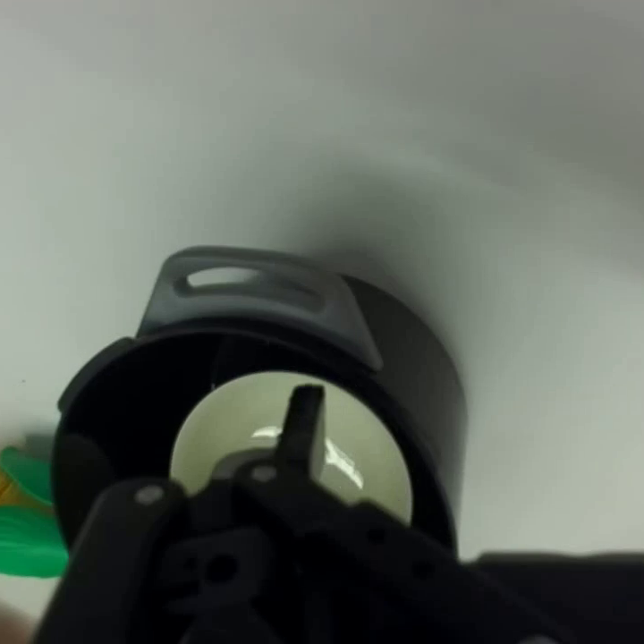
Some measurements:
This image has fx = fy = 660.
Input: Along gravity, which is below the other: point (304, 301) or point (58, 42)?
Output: point (58, 42)
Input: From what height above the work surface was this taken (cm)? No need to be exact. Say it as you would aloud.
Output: twenty-one centimetres
